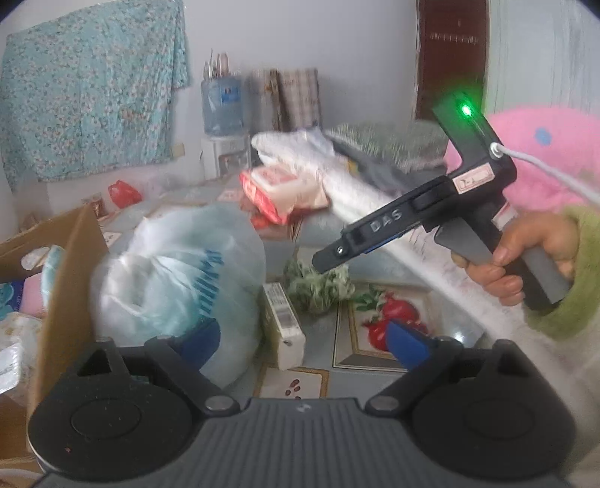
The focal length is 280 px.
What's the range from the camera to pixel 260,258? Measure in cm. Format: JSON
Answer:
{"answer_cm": 31.7}
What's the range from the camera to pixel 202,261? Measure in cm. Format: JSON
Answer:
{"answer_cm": 24.3}
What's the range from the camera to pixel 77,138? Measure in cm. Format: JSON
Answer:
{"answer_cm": 121.2}
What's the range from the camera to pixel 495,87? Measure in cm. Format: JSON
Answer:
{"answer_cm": 175.8}
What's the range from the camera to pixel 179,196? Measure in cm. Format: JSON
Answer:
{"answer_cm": 61.2}
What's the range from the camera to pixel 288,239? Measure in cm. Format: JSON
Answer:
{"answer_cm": 45.6}
